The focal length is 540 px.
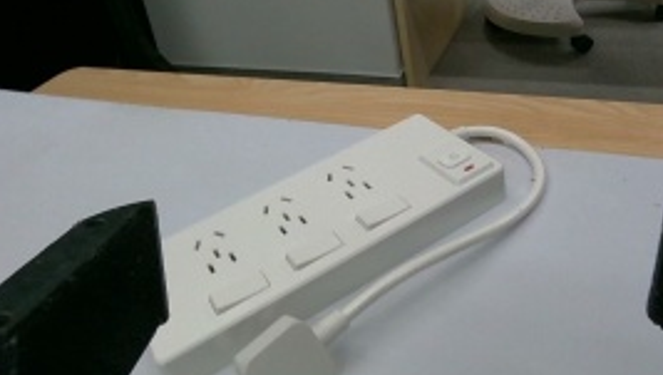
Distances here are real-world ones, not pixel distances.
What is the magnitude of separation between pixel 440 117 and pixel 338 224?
0.187 meters

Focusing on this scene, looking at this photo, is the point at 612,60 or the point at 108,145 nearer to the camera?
the point at 108,145

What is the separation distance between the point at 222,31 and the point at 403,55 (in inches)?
24.02

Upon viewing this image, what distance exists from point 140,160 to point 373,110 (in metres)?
0.201

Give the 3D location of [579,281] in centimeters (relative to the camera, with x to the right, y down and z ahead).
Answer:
(12.5, 4.8, 26.6)

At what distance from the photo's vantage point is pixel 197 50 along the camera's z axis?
1.857 meters

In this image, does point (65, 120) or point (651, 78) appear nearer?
point (65, 120)

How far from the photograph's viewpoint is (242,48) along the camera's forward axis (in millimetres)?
1776

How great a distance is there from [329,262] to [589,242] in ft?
0.461

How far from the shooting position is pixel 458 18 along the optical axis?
1.923m

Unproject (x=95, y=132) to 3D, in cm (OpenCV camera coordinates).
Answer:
(-21.5, -5.0, 50.3)

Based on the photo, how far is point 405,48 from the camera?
155.0 centimetres

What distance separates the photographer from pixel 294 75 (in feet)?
5.795

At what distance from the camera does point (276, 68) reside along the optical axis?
1777 millimetres

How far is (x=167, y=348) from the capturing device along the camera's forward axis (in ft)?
0.846

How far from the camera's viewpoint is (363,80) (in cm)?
167.1

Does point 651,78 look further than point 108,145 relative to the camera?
Yes

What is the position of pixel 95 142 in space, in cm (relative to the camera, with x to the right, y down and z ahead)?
(-20.9, -4.0, 48.9)

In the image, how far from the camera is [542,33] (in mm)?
1695

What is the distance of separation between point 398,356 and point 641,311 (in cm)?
11.6

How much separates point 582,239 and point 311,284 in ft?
0.487

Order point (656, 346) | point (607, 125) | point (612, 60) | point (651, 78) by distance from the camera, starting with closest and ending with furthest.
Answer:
1. point (656, 346)
2. point (607, 125)
3. point (651, 78)
4. point (612, 60)

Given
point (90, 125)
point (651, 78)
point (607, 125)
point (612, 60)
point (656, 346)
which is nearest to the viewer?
point (656, 346)
